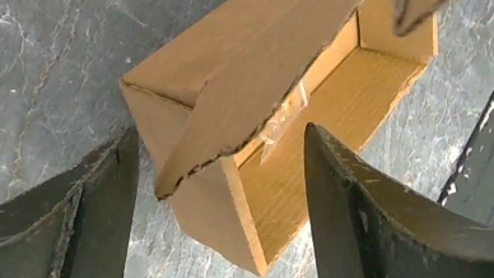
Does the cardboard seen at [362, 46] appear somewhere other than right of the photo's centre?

no

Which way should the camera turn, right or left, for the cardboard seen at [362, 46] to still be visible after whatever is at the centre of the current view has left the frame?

right

